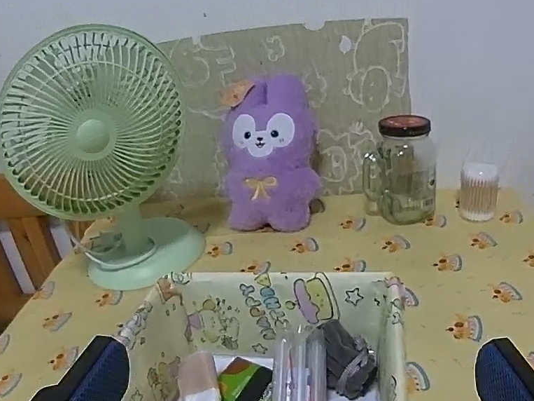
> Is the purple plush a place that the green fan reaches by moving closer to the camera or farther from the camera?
farther
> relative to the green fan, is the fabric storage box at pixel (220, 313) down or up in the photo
down
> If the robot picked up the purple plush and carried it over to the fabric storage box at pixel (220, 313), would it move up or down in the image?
down
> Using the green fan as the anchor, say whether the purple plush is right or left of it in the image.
right
